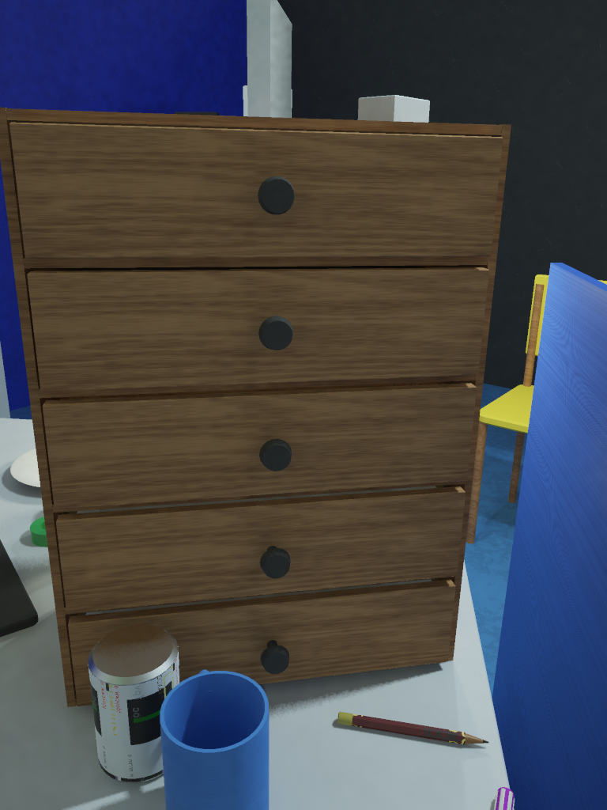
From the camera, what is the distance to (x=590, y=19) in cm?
318.9

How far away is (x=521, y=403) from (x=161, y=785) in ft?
6.078

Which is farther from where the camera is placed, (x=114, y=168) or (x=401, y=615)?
(x=401, y=615)

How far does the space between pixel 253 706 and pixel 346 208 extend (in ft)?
1.337

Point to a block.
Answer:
[393, 108]

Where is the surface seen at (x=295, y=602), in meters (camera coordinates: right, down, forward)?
(-0.008, 0.190, 0.642)

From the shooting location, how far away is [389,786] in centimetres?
56.8

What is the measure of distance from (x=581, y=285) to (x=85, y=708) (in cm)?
85.5

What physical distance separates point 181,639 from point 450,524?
11.02 inches

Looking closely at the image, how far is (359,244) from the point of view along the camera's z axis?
0.542 metres

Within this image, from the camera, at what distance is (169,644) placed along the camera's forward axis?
0.570 metres

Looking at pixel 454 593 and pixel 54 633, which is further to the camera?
pixel 54 633

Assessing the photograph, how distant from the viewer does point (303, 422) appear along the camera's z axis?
0.583 m

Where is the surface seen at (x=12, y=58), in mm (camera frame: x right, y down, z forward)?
(-1325, -1573, 3034)

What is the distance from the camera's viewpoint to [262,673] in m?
0.662

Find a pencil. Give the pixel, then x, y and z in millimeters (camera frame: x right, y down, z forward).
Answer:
[408,728], at (97, 299, 616)

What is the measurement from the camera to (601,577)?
0.842m

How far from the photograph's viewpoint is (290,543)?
0.620 metres

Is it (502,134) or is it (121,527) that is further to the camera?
(121,527)
